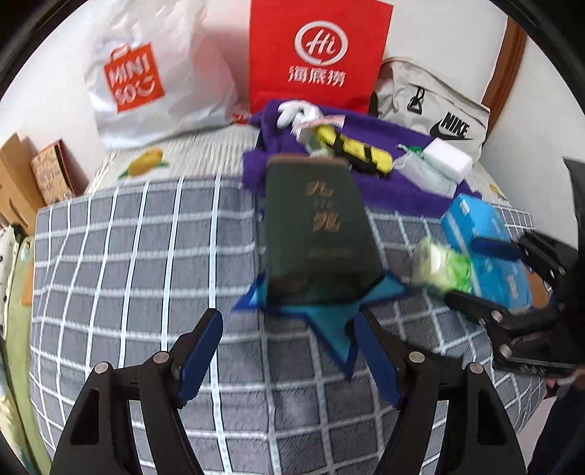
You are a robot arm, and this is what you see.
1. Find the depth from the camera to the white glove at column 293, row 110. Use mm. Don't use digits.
two hundred eighty-two millimetres
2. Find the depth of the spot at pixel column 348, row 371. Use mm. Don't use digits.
one hundred fifty-five millimetres
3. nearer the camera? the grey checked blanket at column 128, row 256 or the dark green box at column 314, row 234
the dark green box
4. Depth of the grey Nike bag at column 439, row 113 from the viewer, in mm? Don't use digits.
three hundred thirteen millimetres
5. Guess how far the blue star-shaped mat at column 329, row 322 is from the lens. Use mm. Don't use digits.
one hundred seventy-eight millimetres
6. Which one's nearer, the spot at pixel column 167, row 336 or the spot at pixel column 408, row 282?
the spot at pixel column 167, row 336
